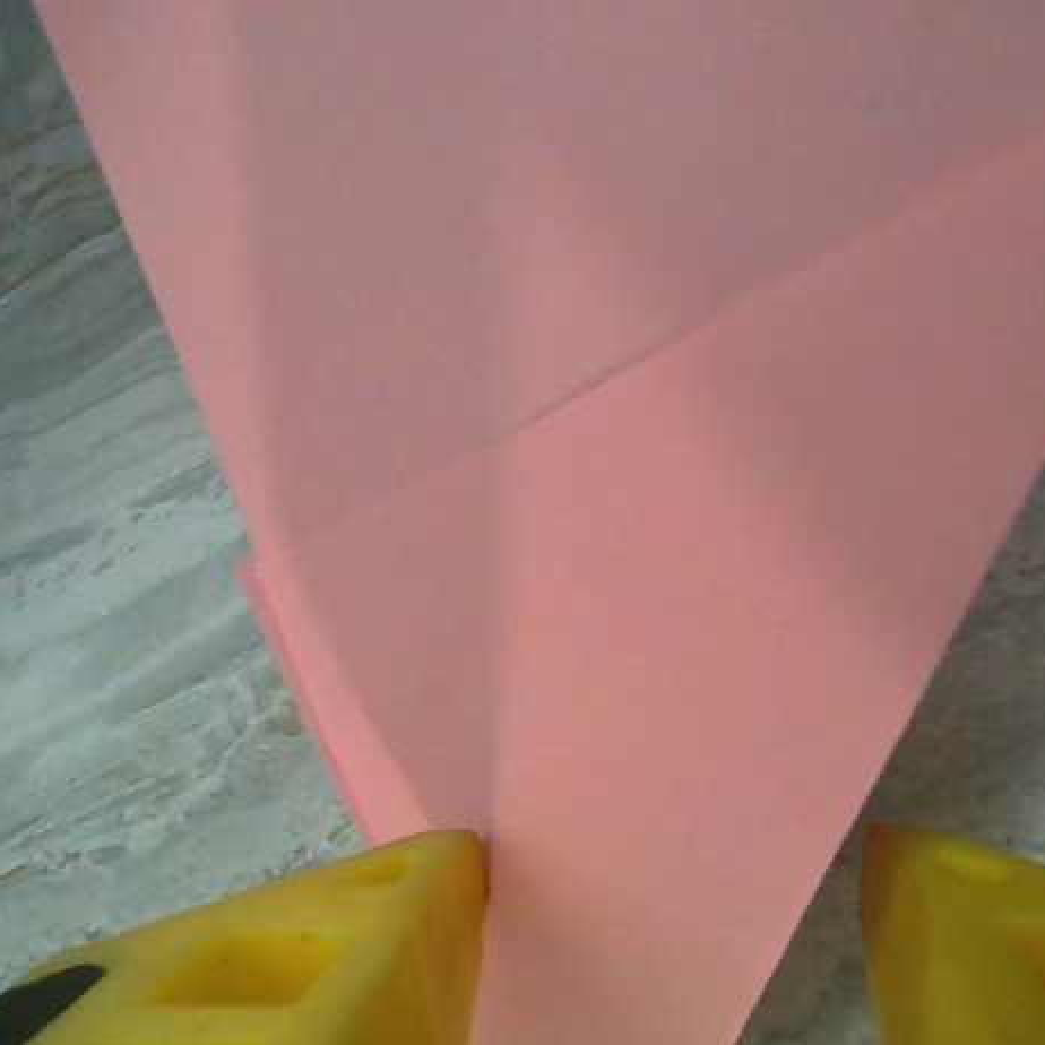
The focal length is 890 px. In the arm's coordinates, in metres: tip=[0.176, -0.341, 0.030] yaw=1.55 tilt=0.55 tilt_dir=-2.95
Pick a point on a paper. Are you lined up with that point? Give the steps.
Paper: at (645, 566)
Going straight down, the gripper lands at: (668, 878)
Gap right in the picture ≈ -0.002 m
Gap up in the picture ≈ 0.033 m
Picture right, in the arm's axes = (cos(yaw), sin(yaw)) = (cos(1.55), sin(1.55)) = (0.021, 1.000)
Picture up, in the arm's axes = (-sin(yaw), cos(yaw)) = (-1.000, 0.021)
Move = gap right × picture right + gap up × picture up = -0.002 × (0.021, 1.000) + 0.033 × (-1.000, 0.021) = (-0.033, -0.001) m
Target = tip + move = (0.176, -0.341) + (-0.033, -0.001) = (0.143, -0.342) m
Distance to move = √((-0.033)² + (-0.001)²) = 0.033 m
Lined up (within 0.02 m)? 0.033 ≥ 0.02, so no
